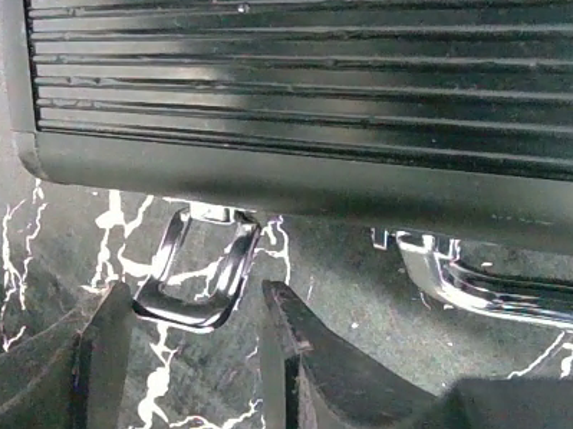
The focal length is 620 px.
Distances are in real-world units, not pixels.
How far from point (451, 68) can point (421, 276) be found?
71 millimetres

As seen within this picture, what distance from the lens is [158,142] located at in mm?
130

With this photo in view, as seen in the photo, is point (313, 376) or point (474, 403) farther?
point (313, 376)

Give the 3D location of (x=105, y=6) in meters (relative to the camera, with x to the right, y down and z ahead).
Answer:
(-0.038, -0.044, 0.127)

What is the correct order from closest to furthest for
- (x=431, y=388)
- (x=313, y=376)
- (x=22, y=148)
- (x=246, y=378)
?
1. (x=313, y=376)
2. (x=22, y=148)
3. (x=431, y=388)
4. (x=246, y=378)

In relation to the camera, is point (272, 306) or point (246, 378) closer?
point (272, 306)

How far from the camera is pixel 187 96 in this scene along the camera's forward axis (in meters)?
0.124

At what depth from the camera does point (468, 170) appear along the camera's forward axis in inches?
4.16

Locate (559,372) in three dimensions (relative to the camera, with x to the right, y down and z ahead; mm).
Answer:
(73, 42, 174)

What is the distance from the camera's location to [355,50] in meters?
0.108

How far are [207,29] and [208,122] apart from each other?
18 mm

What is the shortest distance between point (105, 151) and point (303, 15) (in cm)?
5.5

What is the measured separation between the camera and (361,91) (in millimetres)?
111

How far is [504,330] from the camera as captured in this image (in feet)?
0.579

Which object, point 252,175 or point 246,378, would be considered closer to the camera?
point 252,175

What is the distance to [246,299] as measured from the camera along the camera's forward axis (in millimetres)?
209

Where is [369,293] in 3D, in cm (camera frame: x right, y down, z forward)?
(2.4, 2.4, 19.0)

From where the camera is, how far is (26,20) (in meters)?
0.136

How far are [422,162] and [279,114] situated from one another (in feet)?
0.091

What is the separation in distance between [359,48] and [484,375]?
0.371 feet

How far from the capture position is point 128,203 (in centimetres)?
22.0

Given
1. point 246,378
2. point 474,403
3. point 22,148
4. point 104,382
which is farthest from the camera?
point 246,378

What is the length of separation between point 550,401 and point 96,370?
89 mm
